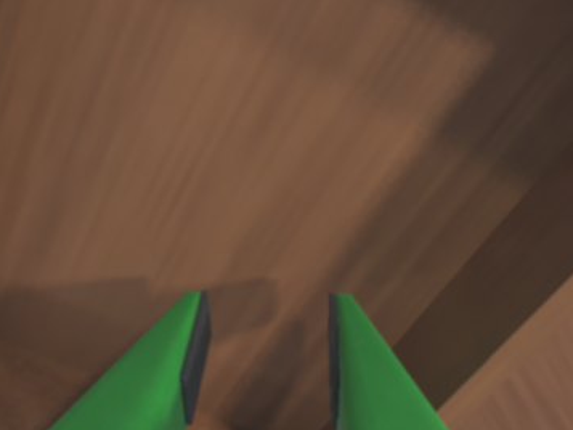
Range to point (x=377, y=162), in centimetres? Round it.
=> 15 centimetres
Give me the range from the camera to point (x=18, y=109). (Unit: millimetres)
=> 144 millimetres
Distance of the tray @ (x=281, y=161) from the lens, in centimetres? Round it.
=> 15 centimetres
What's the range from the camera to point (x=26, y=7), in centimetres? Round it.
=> 13 centimetres
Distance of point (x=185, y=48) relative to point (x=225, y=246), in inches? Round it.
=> 2 inches
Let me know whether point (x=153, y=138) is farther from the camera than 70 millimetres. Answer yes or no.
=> Yes
